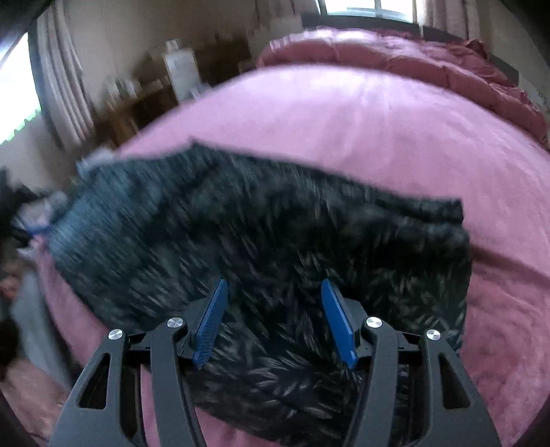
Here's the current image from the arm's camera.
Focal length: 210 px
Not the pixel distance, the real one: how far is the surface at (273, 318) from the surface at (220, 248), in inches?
3
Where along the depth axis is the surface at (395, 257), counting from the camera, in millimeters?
138
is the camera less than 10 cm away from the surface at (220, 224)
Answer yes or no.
No.
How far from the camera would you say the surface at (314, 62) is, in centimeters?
84
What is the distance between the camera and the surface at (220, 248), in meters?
0.18
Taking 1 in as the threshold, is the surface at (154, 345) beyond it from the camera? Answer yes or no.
Yes.
